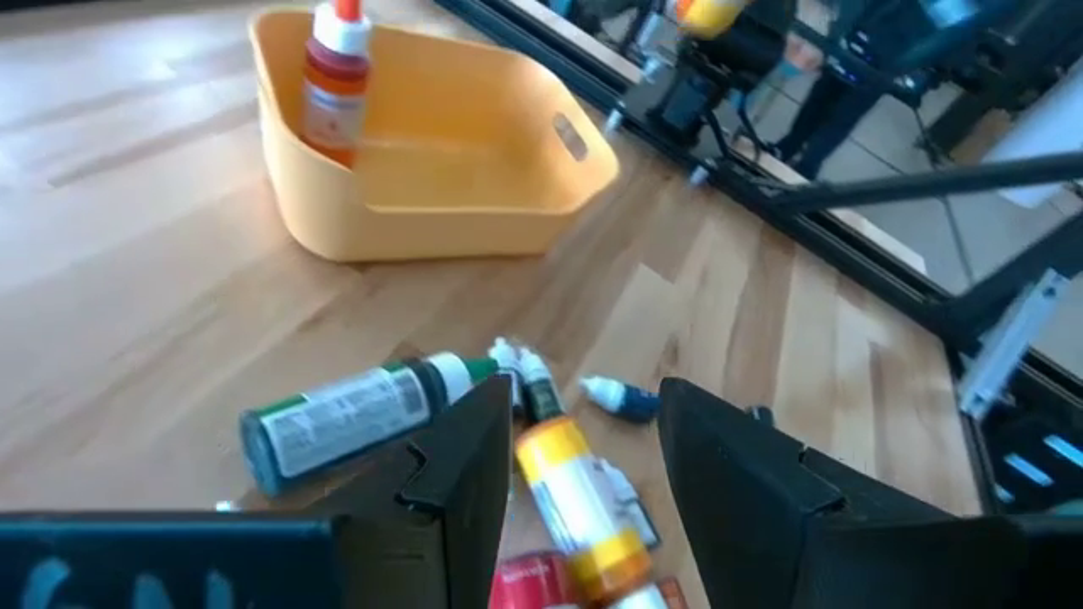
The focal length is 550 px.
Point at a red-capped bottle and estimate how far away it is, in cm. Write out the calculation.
Pixel: (335, 49)
Edge pixels: (304, 80), (365, 83)
Size in pixels = √((365 − 304)² + (83 − 80)²) = 61 px
Real size ≈ 3.3 cm
Distance = focal length × real size ÷ size in pixels = 550 × 3.3 ÷ 61 = 29.8 cm
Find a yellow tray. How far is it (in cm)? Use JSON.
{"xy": [486, 159], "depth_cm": 44.2}
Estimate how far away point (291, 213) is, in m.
0.300
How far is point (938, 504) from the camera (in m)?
0.400
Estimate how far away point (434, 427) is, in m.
0.079
